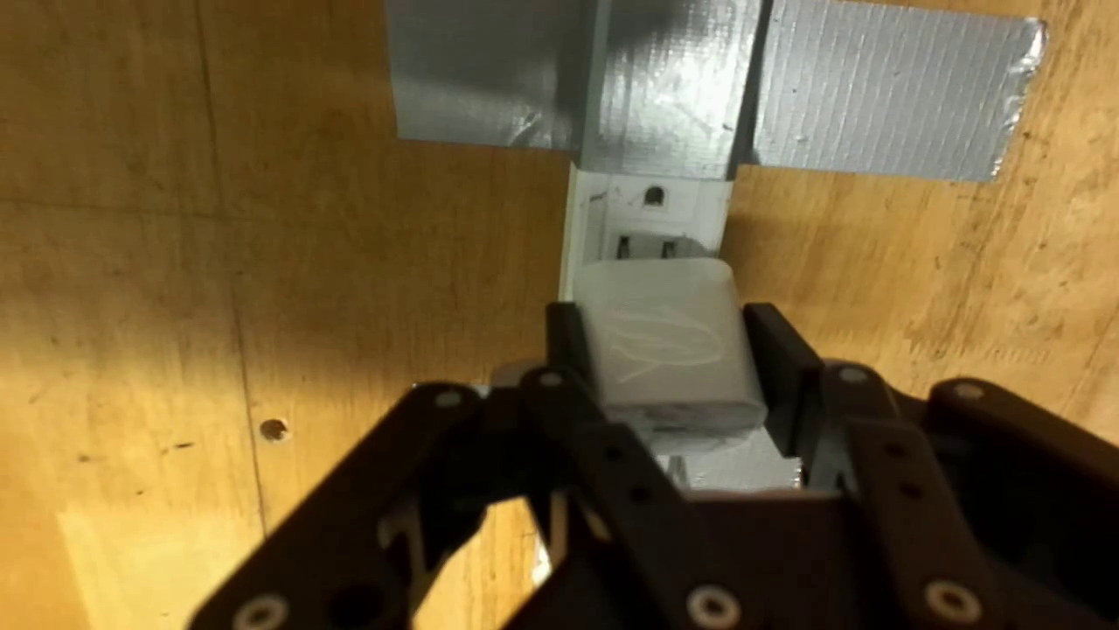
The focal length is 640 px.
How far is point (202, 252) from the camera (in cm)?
20.4
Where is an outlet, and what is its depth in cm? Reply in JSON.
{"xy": [639, 217], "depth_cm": 17.8}
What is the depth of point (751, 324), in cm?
16.5
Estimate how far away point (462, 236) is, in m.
0.206
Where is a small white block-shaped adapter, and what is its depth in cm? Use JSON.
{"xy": [658, 304], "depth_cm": 16.8}
